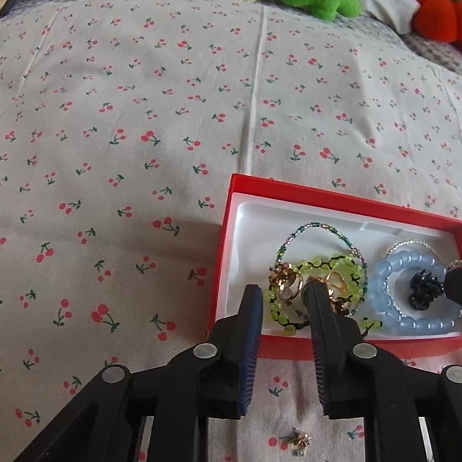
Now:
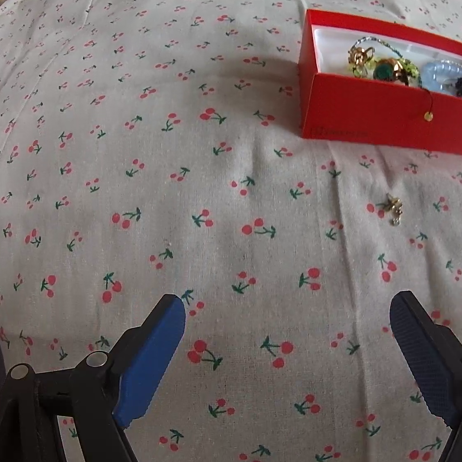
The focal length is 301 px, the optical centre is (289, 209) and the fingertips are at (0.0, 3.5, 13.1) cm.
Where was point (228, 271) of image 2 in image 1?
out of view
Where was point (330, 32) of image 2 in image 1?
[261, 207]
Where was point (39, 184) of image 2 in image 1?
out of view
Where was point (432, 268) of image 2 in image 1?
out of view
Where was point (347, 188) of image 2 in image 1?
[248, 426]
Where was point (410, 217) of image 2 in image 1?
[317, 446]
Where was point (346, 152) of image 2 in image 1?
[256, 375]
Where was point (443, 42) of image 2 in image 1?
[409, 214]
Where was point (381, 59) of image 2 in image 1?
[312, 277]
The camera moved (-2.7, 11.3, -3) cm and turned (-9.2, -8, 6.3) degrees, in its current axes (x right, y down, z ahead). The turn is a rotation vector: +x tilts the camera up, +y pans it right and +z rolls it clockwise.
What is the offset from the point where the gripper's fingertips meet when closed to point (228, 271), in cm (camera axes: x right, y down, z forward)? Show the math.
In image 1: out of view, so can't triangulate
Depth ≈ 15.6 cm
Right of the camera = (x - centre x) * depth / focal length = (228 - 289) * 15.6 / 301 = -3.2 cm
Down from the camera = (y - centre y) * depth / focal length = (271 - 209) * 15.6 / 301 = 3.2 cm
Offset = (right, down, depth) - fingertips = (-3.2, 3.2, 15.6) - (0.0, 3.5, 13.1) = (-3.2, -0.3, 2.5) cm
Between the fingers? no
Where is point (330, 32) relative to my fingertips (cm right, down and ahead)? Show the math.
In image 1: (261, 207)
Lens distortion: too large to triangulate
Depth ≈ 20.9 cm
Right of the camera ≈ 3.3 cm
Down from the camera ≈ -14.1 cm
Offset = (right, down, depth) - fingertips = (3.3, -14.1, 20.9) - (0.0, 3.5, 13.1) = (3.3, -17.6, 7.8) cm
Between the fingers? no
